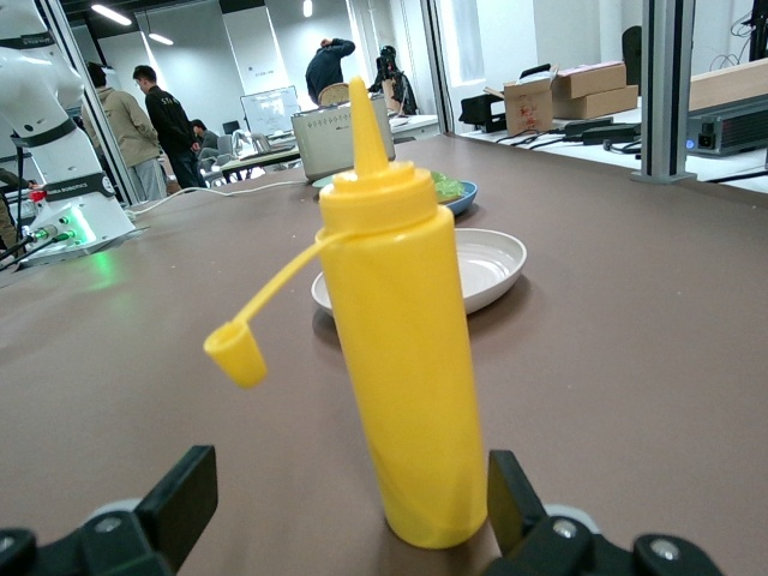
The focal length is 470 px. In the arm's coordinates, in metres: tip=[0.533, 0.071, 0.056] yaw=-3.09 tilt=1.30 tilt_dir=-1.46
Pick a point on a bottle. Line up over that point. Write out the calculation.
Bottle: pixel (402, 360)
Where the gripper would land: (391, 573)
Offset right in the image ~ 0.023 m
Offset up in the image ~ 0.005 m
Image right, in the arm's axes = (cos(yaw), sin(yaw)) = (cos(-3.09), sin(-3.09)) = (-0.999, -0.052)
Image up, in the arm's axes = (-sin(yaw), cos(yaw)) = (0.052, -0.999)
Move = offset right * image right + offset up * image up = 0.023 * (-0.999, -0.052) + 0.005 * (0.052, -0.999) = (-0.023, -0.006) m
Target = tip + move = (0.533, 0.071) + (-0.023, -0.006) = (0.510, 0.065) m
Length of the move = sqrt((-0.023)**2 + (-0.006)**2) = 0.024 m
Already lined up (within 0.02 m)? 0.024 >= 0.02, so no
